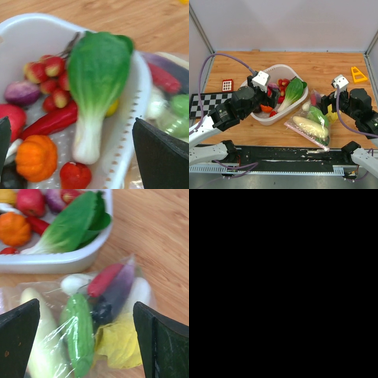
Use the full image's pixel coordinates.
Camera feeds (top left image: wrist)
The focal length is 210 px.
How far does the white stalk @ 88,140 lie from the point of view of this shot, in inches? ~15 in
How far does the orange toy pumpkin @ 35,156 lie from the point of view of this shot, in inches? ~14 in
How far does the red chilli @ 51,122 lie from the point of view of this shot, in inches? ~16 in
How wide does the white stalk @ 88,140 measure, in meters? ~0.05 m
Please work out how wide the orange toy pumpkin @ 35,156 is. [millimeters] ~75 mm
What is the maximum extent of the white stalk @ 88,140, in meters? ~0.09 m
